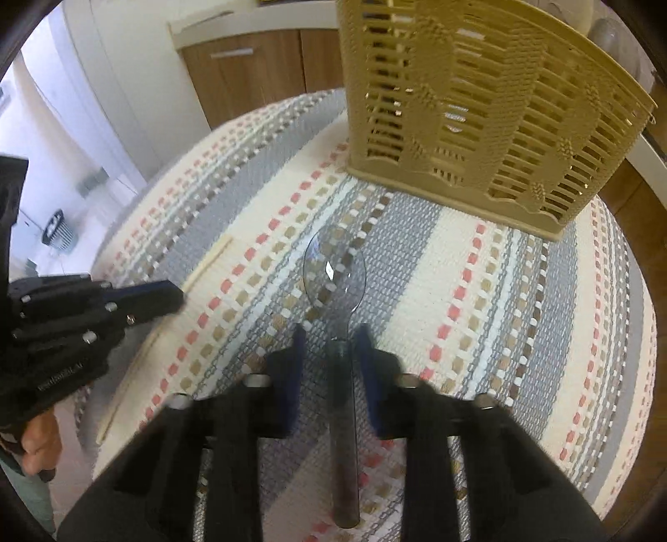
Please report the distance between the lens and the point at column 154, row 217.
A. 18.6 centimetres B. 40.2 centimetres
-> A
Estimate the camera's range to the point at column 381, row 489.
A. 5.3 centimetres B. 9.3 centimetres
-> B
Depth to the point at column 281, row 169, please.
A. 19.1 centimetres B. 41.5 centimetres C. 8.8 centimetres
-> A
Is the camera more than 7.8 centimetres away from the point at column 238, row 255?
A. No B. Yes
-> B
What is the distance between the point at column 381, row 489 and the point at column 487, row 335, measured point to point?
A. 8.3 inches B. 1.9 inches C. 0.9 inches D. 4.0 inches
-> D
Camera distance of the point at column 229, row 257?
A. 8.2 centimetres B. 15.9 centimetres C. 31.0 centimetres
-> B
